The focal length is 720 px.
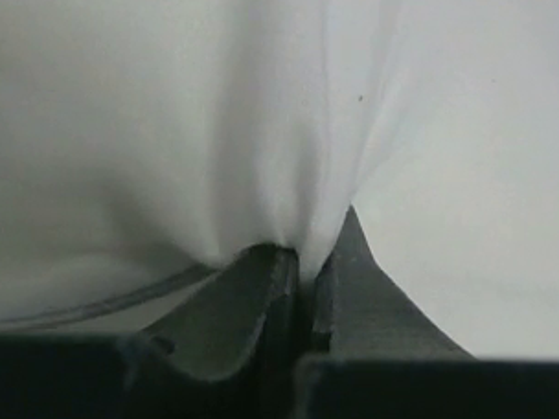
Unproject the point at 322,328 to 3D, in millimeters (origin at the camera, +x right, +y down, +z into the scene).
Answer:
(5, 14, 86)

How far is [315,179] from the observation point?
0.13 m

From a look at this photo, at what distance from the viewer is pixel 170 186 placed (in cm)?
12.8

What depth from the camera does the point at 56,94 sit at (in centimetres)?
12.6

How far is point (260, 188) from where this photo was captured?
12.6 cm

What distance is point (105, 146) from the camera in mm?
127

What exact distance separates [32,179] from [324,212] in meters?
0.05

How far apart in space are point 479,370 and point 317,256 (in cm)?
7.7

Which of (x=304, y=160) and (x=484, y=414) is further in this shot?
(x=304, y=160)

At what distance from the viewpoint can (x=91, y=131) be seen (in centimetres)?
12.7

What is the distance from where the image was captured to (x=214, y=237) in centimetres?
12.9

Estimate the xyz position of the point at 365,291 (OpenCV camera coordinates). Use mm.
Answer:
(11, 11, 96)

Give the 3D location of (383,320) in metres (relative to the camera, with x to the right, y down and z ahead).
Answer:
(0.012, 0.013, 0.086)

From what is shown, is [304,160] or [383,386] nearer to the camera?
[383,386]

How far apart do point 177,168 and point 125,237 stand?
16 millimetres

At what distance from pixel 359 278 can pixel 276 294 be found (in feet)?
0.04

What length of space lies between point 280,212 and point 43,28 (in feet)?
0.17

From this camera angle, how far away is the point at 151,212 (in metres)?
0.13

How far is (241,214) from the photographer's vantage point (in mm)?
127
